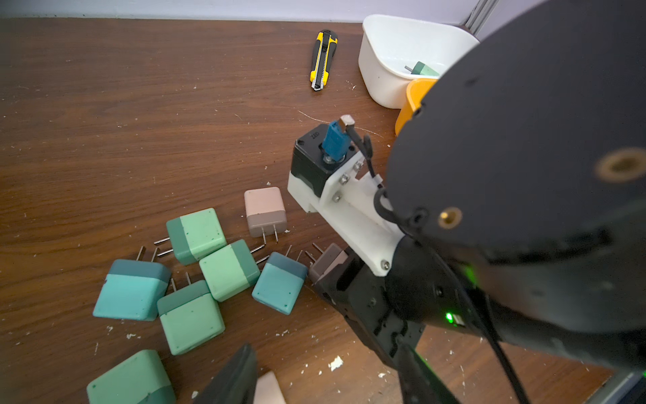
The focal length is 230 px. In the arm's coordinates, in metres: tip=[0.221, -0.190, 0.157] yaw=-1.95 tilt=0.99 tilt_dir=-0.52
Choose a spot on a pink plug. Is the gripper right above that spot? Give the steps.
Pink plug: at (269, 388)
Spot straight below the gripper: (291, 352)
Offset right in the image ≈ -0.018 m
Offset up in the image ≈ -0.023 m
Image right, in the arm's axes = (cos(yaw), sin(yaw)) = (cos(-1.95), sin(-1.95)) = (-0.370, -0.929)
Image up, in the arm's axes = (-sin(yaw), cos(yaw)) = (0.929, -0.370)
Move = offset right * image right + offset up * image up = -0.018 * (-0.370, -0.929) + (-0.023) * (0.929, -0.370) = (-0.015, 0.025) m
Goal = tip + move = (0.221, -0.190) + (-0.015, 0.025) = (0.206, -0.165) m
Length of the move = sqrt((-0.015)^2 + 0.025^2) = 0.029 m
Lined up (within 0.02 m)? 0.029 >= 0.02, so no
